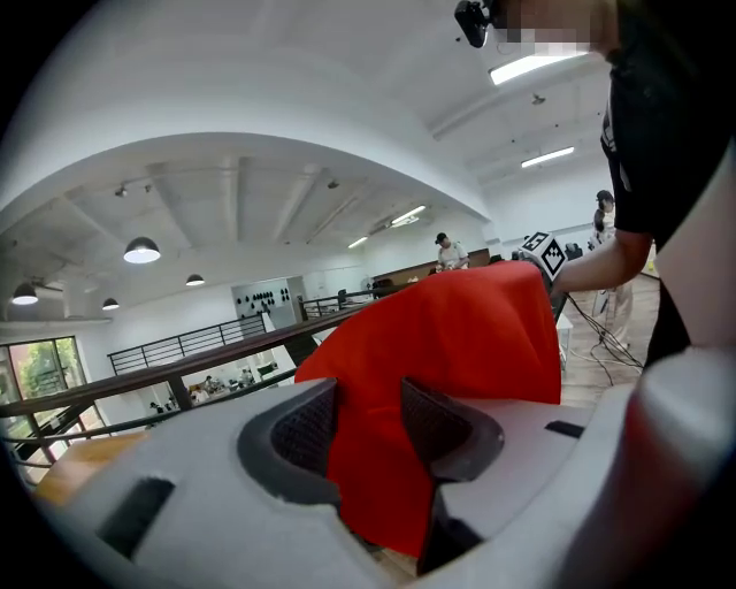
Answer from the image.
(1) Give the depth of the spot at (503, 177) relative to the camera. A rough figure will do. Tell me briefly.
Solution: The spot at (503, 177) has a depth from the camera of 371 centimeters.
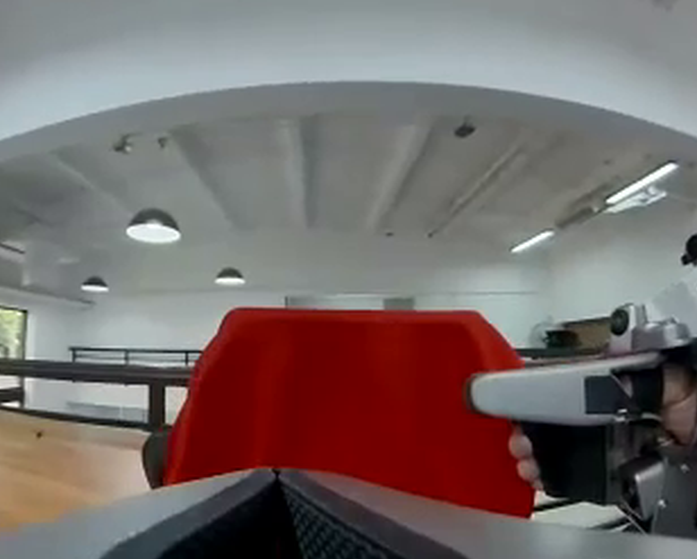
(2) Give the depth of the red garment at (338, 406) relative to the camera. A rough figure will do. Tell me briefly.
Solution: The red garment at (338, 406) has a depth from the camera of 29 centimeters.
